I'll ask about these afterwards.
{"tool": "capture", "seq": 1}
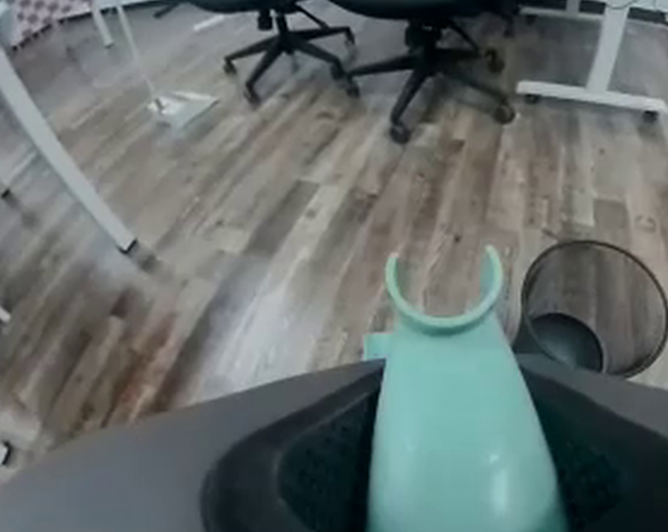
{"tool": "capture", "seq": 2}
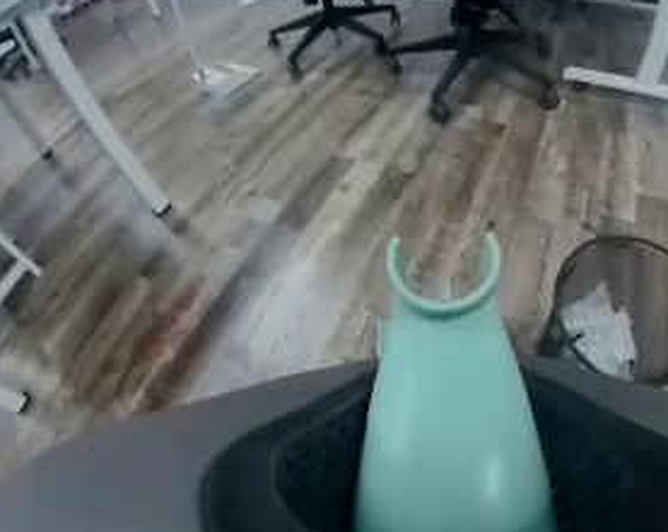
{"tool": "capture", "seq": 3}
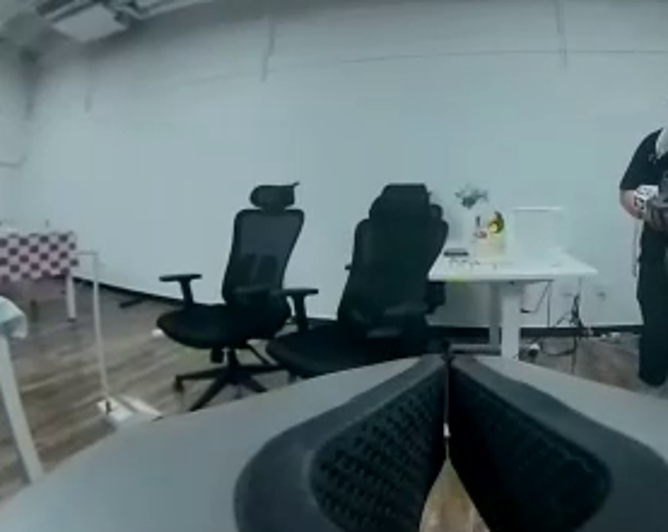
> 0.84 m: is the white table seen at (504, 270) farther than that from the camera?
yes
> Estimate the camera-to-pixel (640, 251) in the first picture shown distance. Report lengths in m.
It's about 0.717 m away.
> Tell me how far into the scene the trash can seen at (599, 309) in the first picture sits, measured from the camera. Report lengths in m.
The camera is 0.662 m from the trash can seen at (599, 309) in the first picture.
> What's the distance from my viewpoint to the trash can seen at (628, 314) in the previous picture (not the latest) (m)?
Around 0.596 m.
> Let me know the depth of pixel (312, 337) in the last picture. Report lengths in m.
1.638 m, roughly.
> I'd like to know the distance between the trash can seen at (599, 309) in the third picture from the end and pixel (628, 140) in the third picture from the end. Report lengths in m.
Roughly 0.712 m in a straight line.
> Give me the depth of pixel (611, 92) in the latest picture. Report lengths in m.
1.847 m or so.
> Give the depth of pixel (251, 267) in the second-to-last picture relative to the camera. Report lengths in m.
Estimated at 0.972 m.
